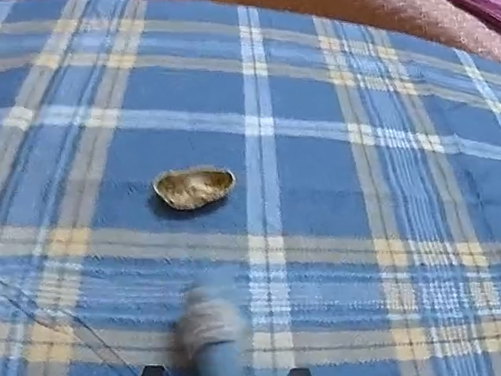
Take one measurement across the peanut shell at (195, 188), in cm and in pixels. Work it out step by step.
Real size ≈ 3.0 cm
Edges: (155, 195), (234, 182)
Apparent size = √((234 − 155)² + (195 − 182)²) = 80 px
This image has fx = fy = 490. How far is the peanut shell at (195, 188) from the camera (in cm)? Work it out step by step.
Depth = focal length × real size / apparent size = 490 × 3.0 / 80 = 18.4 cm
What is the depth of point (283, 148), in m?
0.200
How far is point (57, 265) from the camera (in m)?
0.152
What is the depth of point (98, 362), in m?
0.135
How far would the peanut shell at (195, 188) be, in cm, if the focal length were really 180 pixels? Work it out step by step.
Depth = focal length × real size / apparent size = 180 × 3.0 / 80 = 6.8 cm
